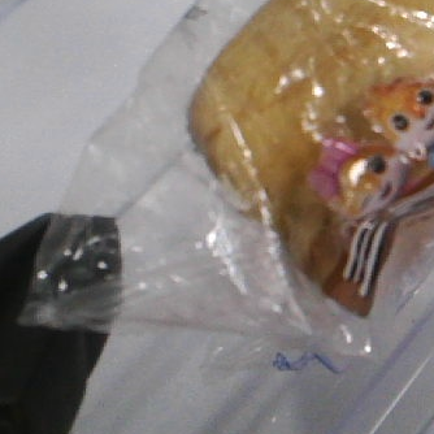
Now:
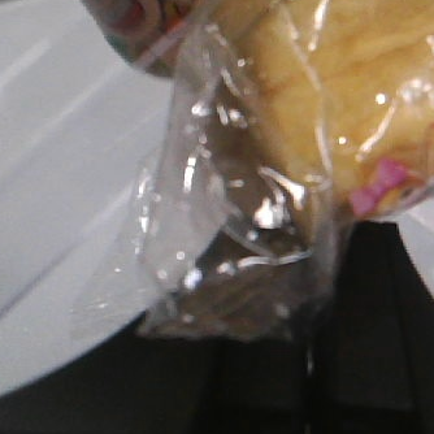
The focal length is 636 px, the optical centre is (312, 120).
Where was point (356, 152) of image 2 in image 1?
moved
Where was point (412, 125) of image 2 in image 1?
moved
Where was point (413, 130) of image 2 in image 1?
moved
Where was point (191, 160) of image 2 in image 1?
moved
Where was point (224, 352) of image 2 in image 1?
on the gripper
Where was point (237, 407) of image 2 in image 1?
on the gripper
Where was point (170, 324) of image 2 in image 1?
on the gripper
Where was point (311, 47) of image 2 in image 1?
moved
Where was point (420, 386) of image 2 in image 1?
on the gripper
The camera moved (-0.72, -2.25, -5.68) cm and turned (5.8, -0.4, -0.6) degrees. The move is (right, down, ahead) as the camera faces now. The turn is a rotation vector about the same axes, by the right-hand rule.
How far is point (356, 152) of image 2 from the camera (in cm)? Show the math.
In image 1: it moved, so can't triangulate
Estimated depth ≈ 9.9 cm
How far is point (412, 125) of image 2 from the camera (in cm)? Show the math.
In image 1: it moved, so can't triangulate
Estimated depth ≈ 10.2 cm
